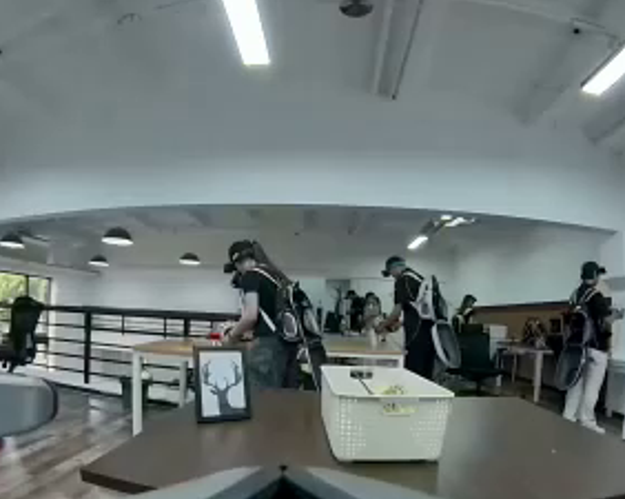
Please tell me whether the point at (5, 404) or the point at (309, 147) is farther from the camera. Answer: point at (309, 147)
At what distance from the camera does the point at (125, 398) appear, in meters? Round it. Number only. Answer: 2.8
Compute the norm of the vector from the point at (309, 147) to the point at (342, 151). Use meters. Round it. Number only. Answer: 0.3
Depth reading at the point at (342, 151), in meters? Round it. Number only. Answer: 3.5
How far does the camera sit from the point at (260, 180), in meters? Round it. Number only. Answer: 3.4
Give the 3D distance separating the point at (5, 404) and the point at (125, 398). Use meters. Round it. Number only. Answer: 3.4
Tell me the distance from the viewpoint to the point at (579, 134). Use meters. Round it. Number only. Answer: 3.4
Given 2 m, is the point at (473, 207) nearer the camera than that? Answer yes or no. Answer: No
